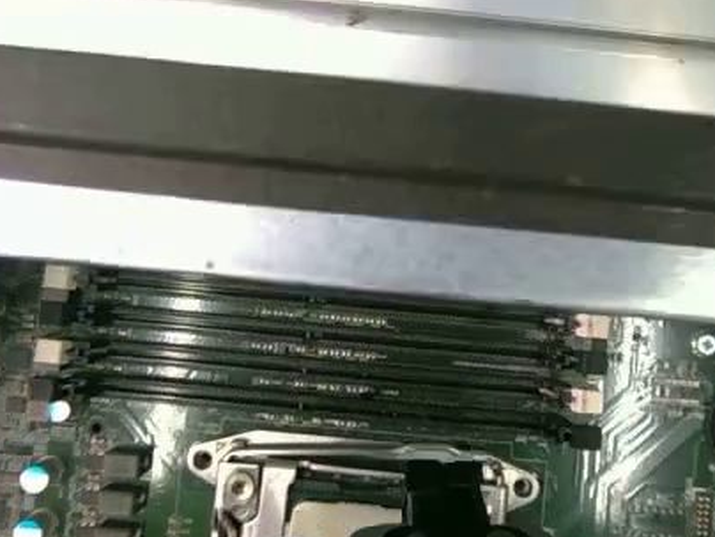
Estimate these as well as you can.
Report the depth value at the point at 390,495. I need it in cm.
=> ~20.3 centimetres
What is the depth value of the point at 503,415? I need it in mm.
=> ~208 millimetres
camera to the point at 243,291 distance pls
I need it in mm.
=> ~210 millimetres
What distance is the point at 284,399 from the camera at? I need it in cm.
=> ~20.9 centimetres
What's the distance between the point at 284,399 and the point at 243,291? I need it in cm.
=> ~3.4 centimetres
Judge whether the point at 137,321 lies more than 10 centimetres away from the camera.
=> Yes
